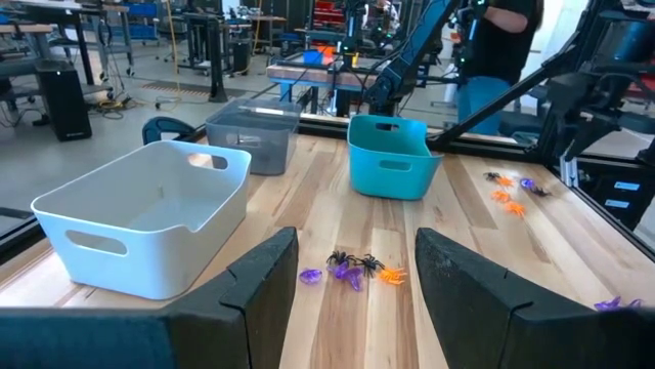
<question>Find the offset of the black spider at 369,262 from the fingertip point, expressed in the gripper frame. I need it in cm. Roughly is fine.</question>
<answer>Getting the fingertips onto the black spider at 369,262 requires moving 3 cm to the right, 15 cm down and 22 cm forward.</answer>
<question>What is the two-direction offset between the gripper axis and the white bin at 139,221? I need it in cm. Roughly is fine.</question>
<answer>Aligning the claw with the white bin at 139,221 in the end effector's frame takes 25 cm to the left and 12 cm down.</answer>
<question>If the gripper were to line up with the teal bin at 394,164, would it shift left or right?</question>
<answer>The teal bin at 394,164 lies to the gripper's right.</answer>
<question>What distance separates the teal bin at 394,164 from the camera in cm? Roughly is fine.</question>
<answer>The z-distance from the camera to the teal bin at 394,164 is 48 cm.</answer>
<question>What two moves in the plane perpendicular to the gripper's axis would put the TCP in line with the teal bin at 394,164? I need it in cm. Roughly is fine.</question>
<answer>The sideways and vertical offset from the gripper's axis to the teal bin at 394,164 is 8 cm to the right and 8 cm down.</answer>
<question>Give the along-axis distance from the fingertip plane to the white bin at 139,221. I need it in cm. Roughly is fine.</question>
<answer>Ignoring sideways offset, the white bin at 139,221 is ahead of the fingertips along the gripper's axis by 27 cm.</answer>
